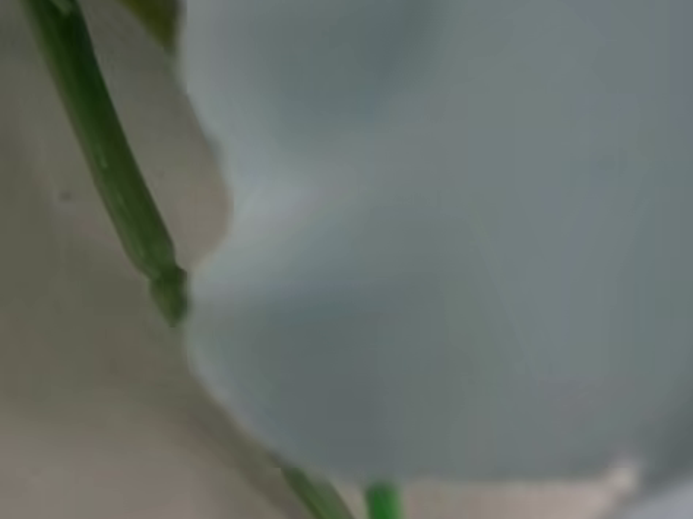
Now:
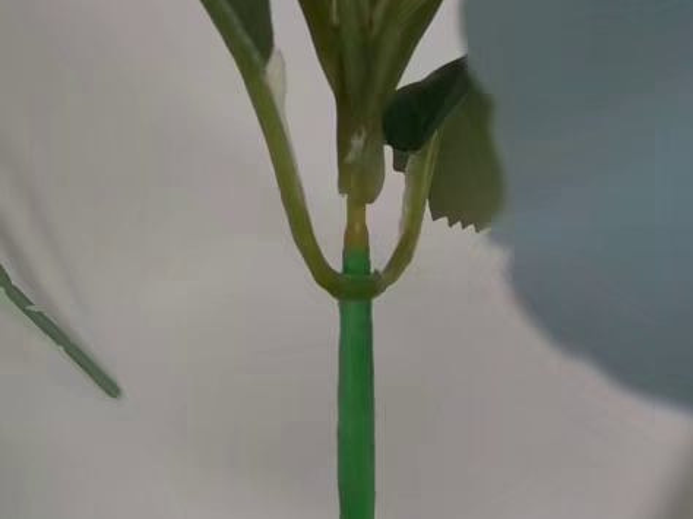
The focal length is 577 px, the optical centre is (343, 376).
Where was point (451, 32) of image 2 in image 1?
out of view
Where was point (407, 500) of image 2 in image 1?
out of view
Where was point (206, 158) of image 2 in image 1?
out of view
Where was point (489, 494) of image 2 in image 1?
out of view
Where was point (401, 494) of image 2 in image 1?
out of view
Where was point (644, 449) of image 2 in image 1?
out of view
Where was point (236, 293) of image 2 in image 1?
out of view
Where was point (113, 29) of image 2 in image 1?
out of view
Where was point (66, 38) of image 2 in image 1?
out of view
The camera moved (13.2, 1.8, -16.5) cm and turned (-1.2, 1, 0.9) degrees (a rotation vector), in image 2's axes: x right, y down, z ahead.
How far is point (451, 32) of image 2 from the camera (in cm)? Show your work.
Same point in image 1: out of view, so can't triangulate
Depth by eye ≈ 22.8 cm
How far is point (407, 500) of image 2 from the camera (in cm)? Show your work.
Same point in image 1: out of view, so can't triangulate
Depth by eye ≈ 28.1 cm
